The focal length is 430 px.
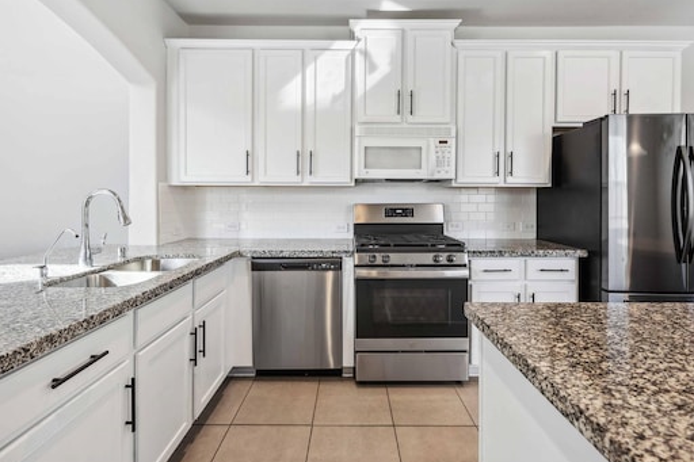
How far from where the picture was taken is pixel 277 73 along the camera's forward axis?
3210 mm

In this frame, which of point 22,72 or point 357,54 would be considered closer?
point 357,54

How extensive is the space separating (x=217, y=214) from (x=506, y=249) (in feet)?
7.57

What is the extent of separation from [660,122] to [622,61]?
0.90m

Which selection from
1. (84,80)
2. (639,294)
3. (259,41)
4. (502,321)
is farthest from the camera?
(84,80)

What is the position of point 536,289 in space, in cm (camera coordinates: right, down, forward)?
(131, 40, 304)

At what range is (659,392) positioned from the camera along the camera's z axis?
0.72m

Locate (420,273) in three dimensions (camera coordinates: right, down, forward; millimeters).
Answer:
(498, 278, 2947)

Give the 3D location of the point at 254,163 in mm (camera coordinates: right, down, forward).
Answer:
(-704, -519, 3272)

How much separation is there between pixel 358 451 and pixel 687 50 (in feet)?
13.1

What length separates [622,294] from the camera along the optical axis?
2.72 meters

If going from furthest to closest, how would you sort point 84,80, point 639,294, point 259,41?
point 84,80, point 259,41, point 639,294

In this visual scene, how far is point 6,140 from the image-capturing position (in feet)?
12.8

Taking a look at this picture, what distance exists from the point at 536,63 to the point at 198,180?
2.70m

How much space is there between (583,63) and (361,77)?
1.67 meters

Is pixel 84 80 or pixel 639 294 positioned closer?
pixel 639 294

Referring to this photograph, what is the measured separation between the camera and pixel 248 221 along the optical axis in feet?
12.0

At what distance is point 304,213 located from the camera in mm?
3655

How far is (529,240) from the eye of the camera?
3581 millimetres

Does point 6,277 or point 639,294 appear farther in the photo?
point 639,294

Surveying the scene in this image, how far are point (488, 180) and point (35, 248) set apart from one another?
13.1ft

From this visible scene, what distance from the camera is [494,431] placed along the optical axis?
1254 millimetres

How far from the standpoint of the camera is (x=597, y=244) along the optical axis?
2.79 m
